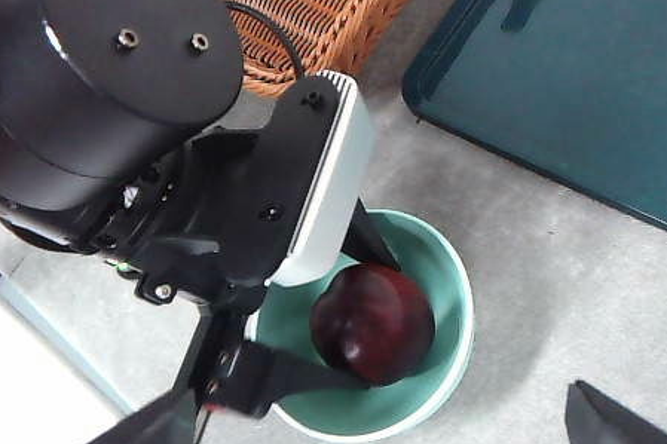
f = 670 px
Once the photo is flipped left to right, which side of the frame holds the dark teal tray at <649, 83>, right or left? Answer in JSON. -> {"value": "left"}
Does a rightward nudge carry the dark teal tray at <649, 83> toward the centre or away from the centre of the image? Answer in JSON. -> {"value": "away from the centre"}
